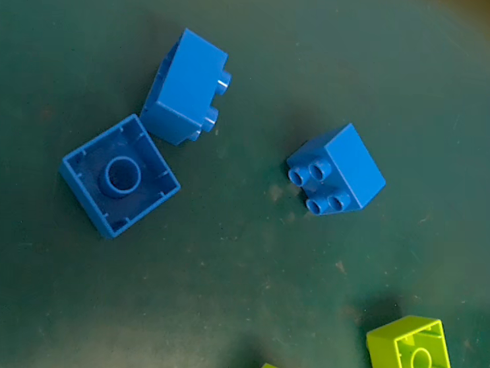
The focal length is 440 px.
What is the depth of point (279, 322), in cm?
20.7
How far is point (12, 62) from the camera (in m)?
0.17
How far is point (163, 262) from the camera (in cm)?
18.7
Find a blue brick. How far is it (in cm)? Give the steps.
Position in the image: (116, 172)
Endpoints: (95, 139), (145, 214)
Apparent span = sqrt((145 - 95)**2 + (214 - 139)**2) = 90 px
True span ~ 3.3 cm
Distance = focal length * true span / apparent span = 440 * 3.3 / 90 = 16.1 cm
